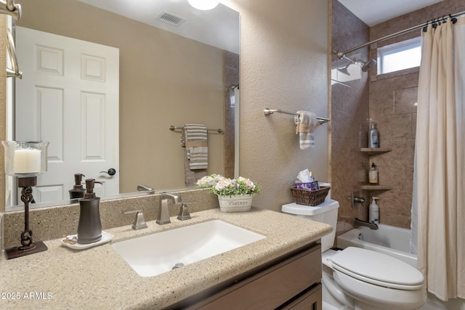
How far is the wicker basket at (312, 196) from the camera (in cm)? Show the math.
Endpoints: (289, 189), (330, 188)
Actual span ≈ 26.6 cm
Apparent span = √((330 − 289)² + (189 − 188)²) = 41 px
Focal length ≈ 240 px
Depth = focal length × actual span / apparent span = 240 × 26.6 / 41 = 155.7 cm
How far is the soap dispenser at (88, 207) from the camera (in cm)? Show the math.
Endpoints: (91, 178), (88, 244)
Actual span ≈ 21.1 cm
Apparent span = √((91 − 88)² + (244 − 178)²) = 66 px
Depth = focal length × actual span / apparent span = 240 × 21.1 / 66 = 76.7 cm
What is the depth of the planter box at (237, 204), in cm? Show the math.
Endpoints: (218, 203), (252, 202)
Actual span ≈ 16.7 cm
Apparent span = √((252 − 218)² + (203 − 202)²) = 34 px
Depth = focal length × actual span / apparent span = 240 × 16.7 / 34 = 117.9 cm
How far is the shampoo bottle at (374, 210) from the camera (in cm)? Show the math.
Endpoints: (374, 196), (374, 223)
Actual span ≈ 27.7 cm
Apparent span = 223 − 196 = 27 px
Depth = focal length × actual span / apparent span = 240 × 27.7 / 27 = 246.2 cm
